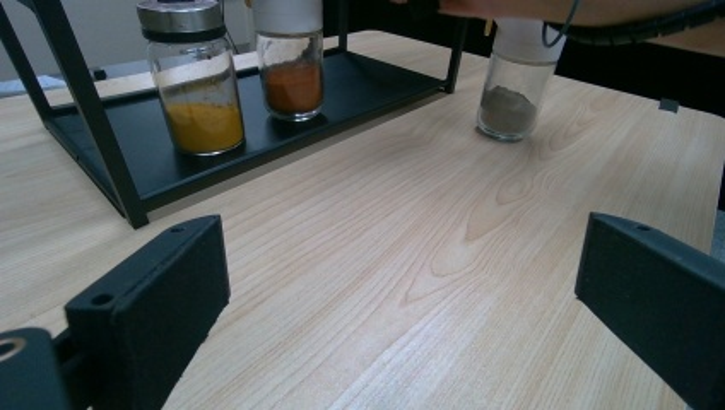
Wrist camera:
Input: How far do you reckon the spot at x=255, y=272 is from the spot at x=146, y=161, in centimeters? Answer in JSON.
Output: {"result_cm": 17.0}
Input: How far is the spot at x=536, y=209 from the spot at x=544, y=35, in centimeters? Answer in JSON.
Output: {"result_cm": 16.2}
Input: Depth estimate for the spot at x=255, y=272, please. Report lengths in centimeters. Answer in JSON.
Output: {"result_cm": 23.6}
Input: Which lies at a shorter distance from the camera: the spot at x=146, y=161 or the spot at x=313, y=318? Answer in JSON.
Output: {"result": "spot at x=313, y=318"}
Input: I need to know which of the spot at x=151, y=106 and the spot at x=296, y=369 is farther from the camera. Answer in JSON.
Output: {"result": "spot at x=151, y=106"}
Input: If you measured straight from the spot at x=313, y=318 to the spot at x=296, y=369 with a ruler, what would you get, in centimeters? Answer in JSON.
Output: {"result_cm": 3.2}
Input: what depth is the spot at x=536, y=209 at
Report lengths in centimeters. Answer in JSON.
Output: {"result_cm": 31.6}
